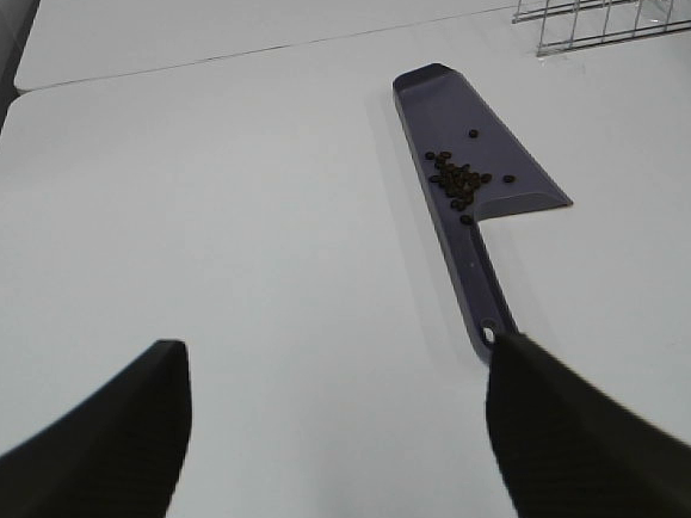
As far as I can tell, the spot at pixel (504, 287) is 0.44 m from the camera.
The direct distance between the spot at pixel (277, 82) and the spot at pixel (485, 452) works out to 0.42 m.
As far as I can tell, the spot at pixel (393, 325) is 0.42 m from the camera.
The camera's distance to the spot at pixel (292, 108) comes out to 0.59 m.
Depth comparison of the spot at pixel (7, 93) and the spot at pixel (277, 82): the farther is the spot at pixel (7, 93).
